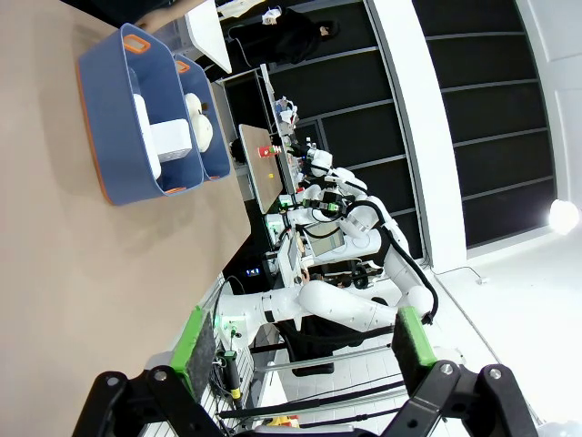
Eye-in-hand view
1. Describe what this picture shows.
A sideways view of a robotics lab, with a tan tabletop holding blue storage bins with white items inside, white robot arms and workstations behind it, and open gripper fingers at the edge.
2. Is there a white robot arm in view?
Yes, there is.
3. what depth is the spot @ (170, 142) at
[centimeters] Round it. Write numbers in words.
Forty-nine centimetres
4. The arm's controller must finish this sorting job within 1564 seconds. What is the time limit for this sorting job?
The time limit is 1564 seconds.
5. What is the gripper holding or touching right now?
The gripper isn't holding or touching anything; its fingers are open and empty.
